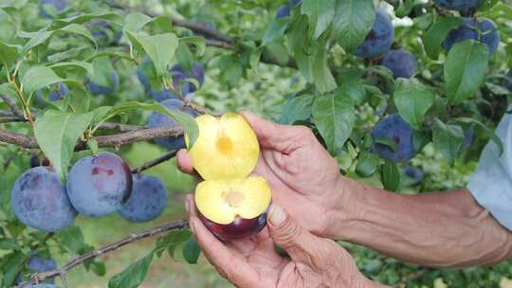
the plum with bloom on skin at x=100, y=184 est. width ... 5.8cm
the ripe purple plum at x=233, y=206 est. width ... 6.5cm
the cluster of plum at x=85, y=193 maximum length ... 13.8cm
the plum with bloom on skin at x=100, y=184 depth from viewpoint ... 86.7cm
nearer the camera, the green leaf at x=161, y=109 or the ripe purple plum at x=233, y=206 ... The green leaf
